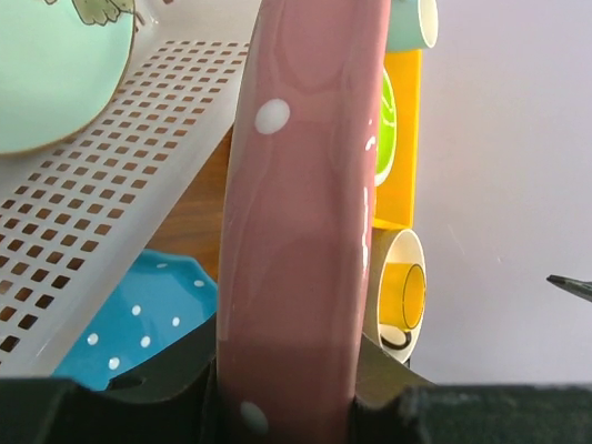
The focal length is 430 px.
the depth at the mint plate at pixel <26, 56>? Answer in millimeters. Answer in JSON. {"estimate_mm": 252}
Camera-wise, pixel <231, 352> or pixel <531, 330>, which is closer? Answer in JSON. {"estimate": "pixel <231, 352>"}
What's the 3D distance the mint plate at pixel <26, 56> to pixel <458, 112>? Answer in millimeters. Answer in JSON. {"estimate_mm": 725}
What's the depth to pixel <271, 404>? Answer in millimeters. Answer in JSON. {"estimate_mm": 70}
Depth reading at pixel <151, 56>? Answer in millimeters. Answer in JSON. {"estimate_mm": 319}
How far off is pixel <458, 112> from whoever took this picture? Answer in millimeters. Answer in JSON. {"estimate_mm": 802}
